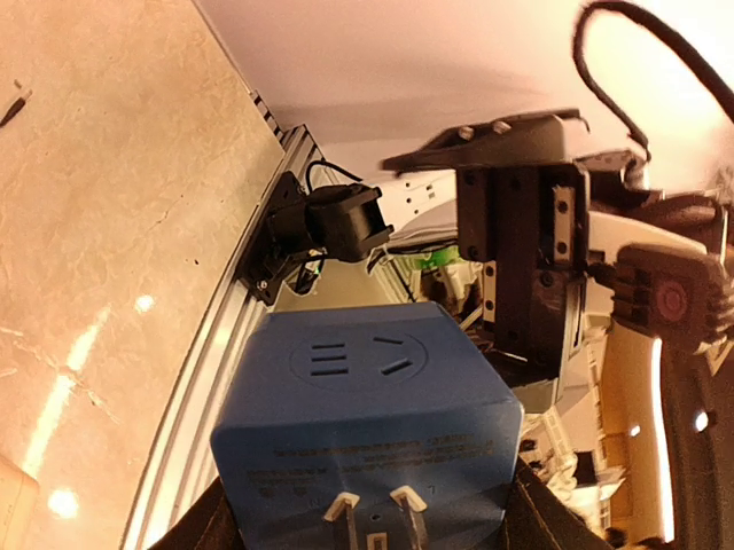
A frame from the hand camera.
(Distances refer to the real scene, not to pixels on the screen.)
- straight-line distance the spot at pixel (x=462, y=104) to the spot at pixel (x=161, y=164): 44 centimeters.
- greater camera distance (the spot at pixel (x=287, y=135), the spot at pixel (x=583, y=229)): The spot at pixel (x=287, y=135).
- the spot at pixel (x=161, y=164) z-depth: 36 centimeters.
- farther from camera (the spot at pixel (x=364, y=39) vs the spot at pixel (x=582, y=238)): The spot at pixel (x=364, y=39).
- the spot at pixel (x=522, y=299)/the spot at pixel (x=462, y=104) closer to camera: The spot at pixel (x=522, y=299).
